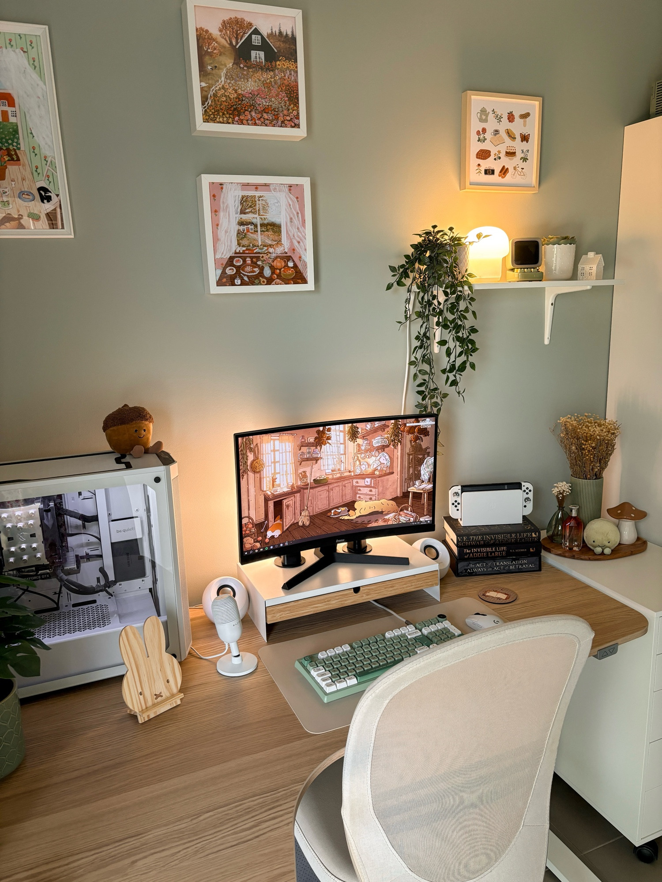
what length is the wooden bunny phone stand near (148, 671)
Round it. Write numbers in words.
twenty centimetres
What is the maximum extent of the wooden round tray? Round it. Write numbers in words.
twenty-eight centimetres
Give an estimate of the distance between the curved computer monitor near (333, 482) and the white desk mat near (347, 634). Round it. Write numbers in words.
thirty-eight centimetres
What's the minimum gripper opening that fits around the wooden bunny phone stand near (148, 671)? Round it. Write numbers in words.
eleven centimetres
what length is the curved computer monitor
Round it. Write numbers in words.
fifty-one centimetres
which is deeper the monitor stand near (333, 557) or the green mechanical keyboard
the monitor stand
